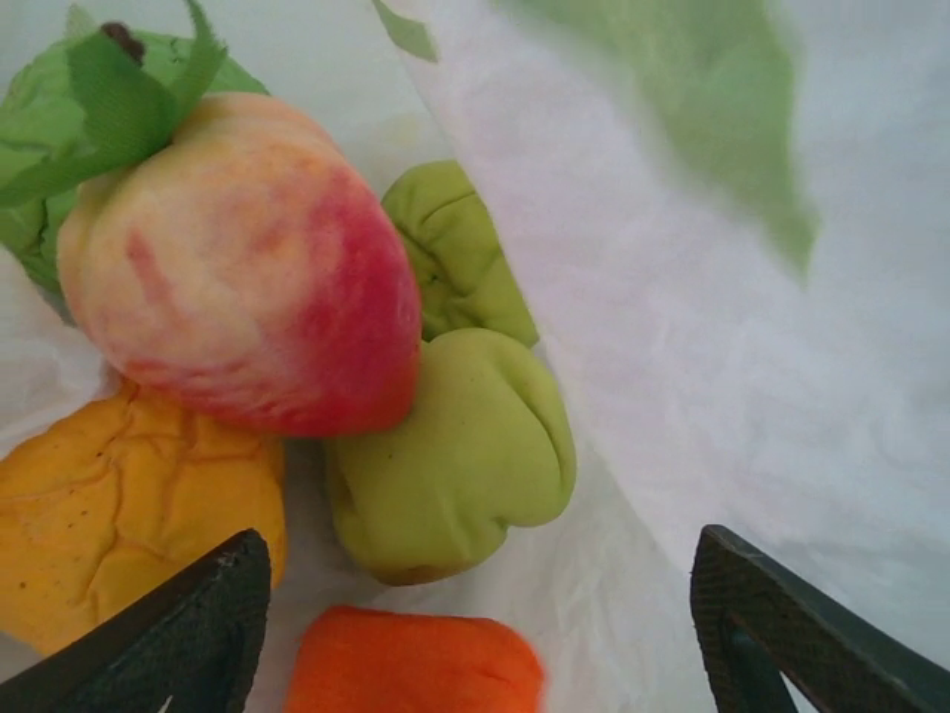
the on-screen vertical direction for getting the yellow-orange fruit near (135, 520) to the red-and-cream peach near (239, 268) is up
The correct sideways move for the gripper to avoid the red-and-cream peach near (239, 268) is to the right.
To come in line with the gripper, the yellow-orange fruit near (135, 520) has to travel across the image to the right.
